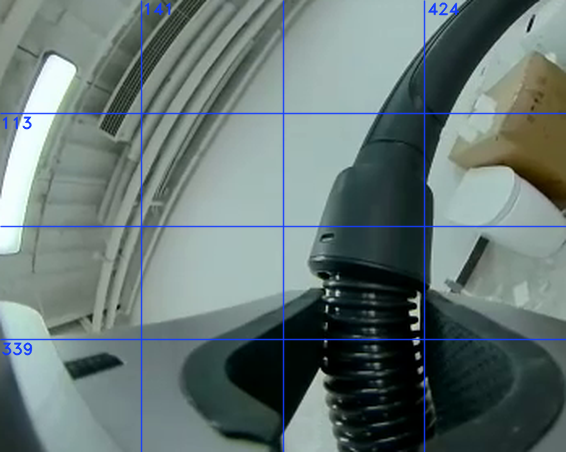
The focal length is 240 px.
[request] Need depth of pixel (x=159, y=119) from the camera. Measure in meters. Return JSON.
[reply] {"answer_m": 1.77}
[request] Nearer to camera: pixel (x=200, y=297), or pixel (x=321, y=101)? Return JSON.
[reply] {"answer": "pixel (x=321, y=101)"}
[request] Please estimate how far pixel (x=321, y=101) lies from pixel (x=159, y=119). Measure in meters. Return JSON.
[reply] {"answer_m": 1.28}
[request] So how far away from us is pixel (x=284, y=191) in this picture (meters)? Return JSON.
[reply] {"answer_m": 2.03}
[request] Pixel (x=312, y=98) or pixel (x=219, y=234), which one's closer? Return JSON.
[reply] {"answer": "pixel (x=312, y=98)"}
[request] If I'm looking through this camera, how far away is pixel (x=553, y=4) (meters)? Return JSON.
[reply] {"answer_m": 0.61}
